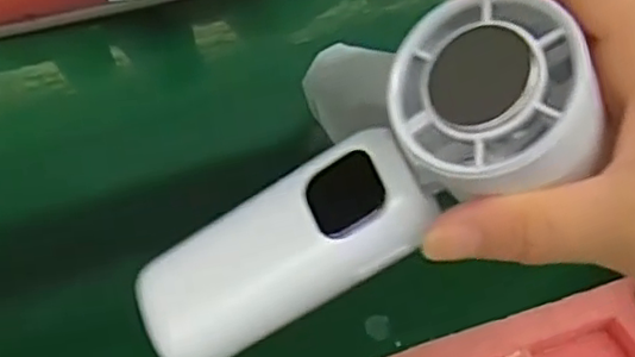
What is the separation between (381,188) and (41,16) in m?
0.457

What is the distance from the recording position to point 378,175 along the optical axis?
0.731ft

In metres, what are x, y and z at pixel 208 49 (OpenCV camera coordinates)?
(-0.093, -0.110, 0.680)

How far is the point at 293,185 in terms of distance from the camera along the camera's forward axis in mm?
236

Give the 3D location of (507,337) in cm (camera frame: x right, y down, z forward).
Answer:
(10.7, 9.0, 41.8)

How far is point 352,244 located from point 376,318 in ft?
0.811

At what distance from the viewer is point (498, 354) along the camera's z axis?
1.346 feet

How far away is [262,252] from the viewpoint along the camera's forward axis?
23.2 cm

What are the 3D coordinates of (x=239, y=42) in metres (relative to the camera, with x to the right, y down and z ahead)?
(-0.067, -0.118, 0.688)

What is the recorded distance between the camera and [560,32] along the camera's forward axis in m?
0.198

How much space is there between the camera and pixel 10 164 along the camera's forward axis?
554 mm

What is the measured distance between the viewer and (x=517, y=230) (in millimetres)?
202

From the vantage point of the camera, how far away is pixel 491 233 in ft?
0.670

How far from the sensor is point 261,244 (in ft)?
0.765
